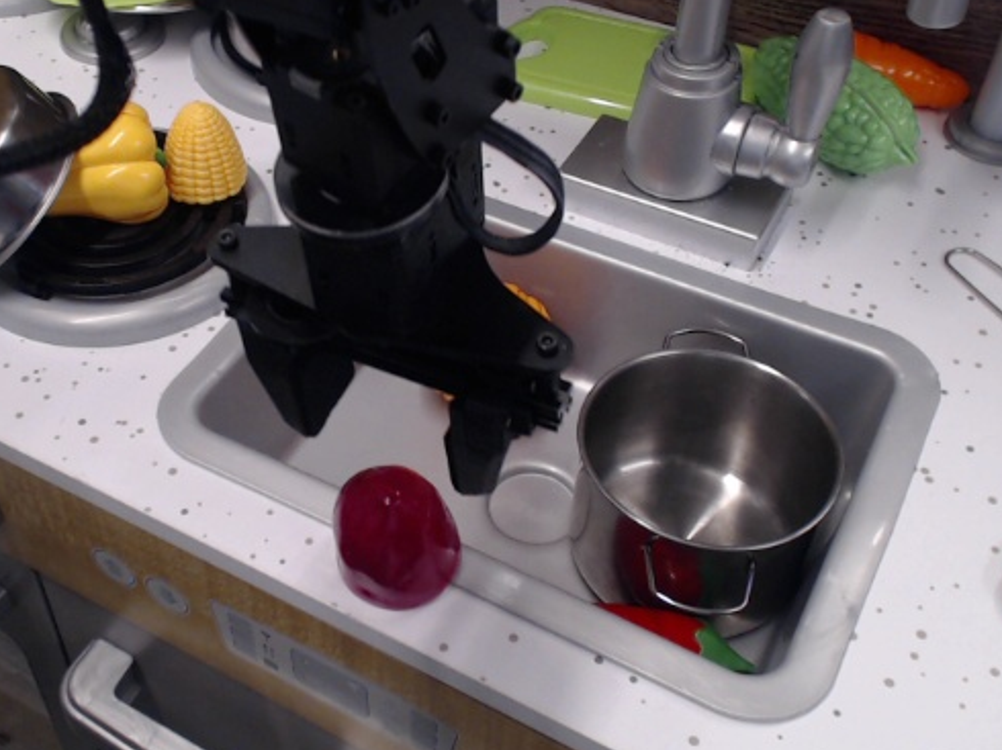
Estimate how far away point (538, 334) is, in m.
0.305
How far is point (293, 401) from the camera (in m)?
0.356
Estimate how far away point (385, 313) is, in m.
0.302
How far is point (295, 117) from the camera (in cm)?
26.2
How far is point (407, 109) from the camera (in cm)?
24.4
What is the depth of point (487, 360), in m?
0.303
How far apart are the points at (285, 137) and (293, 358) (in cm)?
8.7
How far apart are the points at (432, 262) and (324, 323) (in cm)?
4.6
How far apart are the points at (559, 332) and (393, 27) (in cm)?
10.3
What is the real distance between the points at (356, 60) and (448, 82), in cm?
1.9
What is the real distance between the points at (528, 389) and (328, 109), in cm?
10.1
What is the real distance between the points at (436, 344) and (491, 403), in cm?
2.1
